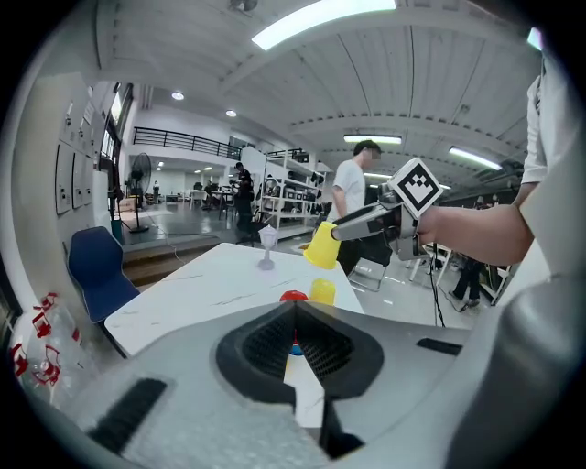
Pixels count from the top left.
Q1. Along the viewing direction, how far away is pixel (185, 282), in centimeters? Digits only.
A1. 39.8

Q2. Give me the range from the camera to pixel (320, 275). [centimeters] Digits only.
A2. 60.4

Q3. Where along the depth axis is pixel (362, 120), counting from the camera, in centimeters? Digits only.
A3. 213.7

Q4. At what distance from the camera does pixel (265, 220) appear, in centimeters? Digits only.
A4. 316.8

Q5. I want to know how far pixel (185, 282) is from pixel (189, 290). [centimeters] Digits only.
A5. 5.2

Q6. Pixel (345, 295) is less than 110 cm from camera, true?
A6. yes

